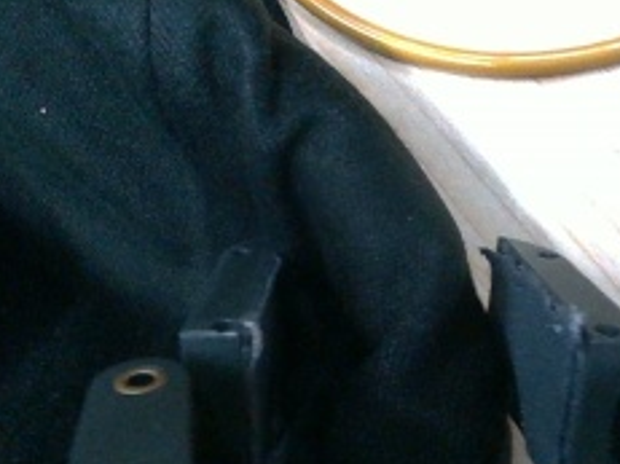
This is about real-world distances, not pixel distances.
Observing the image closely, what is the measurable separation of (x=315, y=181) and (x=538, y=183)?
0.062 metres

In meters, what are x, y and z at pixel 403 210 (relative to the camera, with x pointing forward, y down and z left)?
(0.092, -0.003, -0.015)

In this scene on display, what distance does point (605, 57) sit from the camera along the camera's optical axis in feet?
0.421

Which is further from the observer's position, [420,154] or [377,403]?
[420,154]

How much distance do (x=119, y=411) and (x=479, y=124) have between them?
0.105 m

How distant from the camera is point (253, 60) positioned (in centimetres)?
9.8

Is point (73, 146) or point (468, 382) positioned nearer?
point (468, 382)

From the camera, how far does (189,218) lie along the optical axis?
12.1 centimetres

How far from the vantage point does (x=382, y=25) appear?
145mm

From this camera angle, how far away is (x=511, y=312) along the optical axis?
9.1 centimetres

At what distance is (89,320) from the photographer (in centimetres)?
14.6

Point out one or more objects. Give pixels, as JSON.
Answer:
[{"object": "hat", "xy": [33, 140]}]

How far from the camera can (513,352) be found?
9.1 cm

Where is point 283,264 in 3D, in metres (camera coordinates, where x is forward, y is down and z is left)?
(0.096, 0.005, 0.004)

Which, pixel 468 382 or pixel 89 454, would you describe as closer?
pixel 89 454

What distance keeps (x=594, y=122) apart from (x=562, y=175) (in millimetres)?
14

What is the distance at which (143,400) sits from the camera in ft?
0.216

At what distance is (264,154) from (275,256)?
0.017 m
